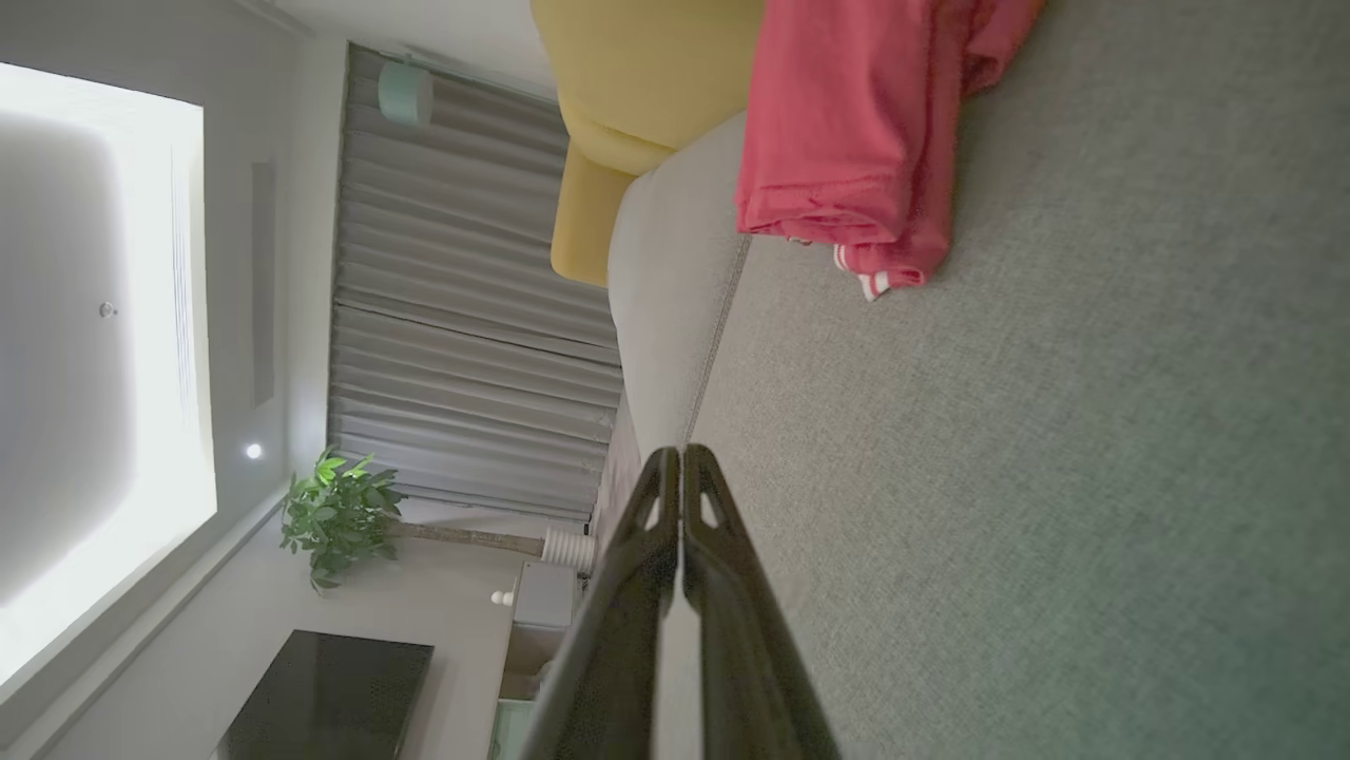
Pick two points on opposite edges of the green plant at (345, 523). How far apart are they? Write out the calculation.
True size: about 66.2 cm
Edge pixels: (316, 463), (362, 559)
Size in the image = sqrt((362 - 316)^2 + (559 - 463)^2) = 106 px
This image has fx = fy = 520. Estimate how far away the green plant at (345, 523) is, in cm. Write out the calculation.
Depth = focal length * true size / size in the image = 520 * 66.2 / 106 = 324.8 cm
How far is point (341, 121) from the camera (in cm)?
304.6
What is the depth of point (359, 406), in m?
3.754
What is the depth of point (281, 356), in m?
3.454
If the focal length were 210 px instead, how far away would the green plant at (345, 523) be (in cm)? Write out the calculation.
Depth = focal length * true size / size in the image = 210 * 66.2 / 106 = 131.2 cm
